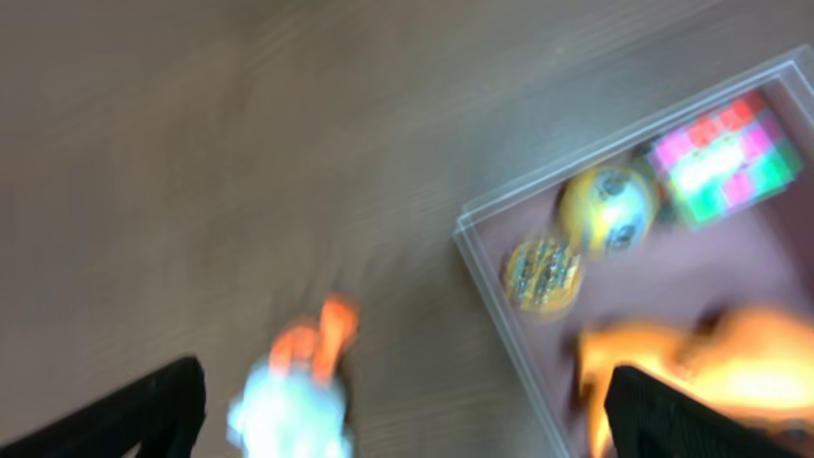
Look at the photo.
Input: If a level laser beam moves downward across the image from its top, which of the orange toy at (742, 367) or the colour cube at (725, 160) does it cross first?
Output: the colour cube
Input: Suppose the orange toy is slid to the left in the camera's view while the gripper stays still. Relative to the gripper, is the orange toy moving toward it or away from it?
Output: toward it
Input: To approach the orange toy from its side facing toward the gripper, should you come in from the left or right, in the camera's view?
Output: left
Input: To move the colour cube at (725, 160) to the centre of the picture, should it be slid right or left?
Output: left
Input: With scissors working up from the picture's bottom, which of the orange toy or the colour cube at (725, 160) do they reach first?
Output: the orange toy
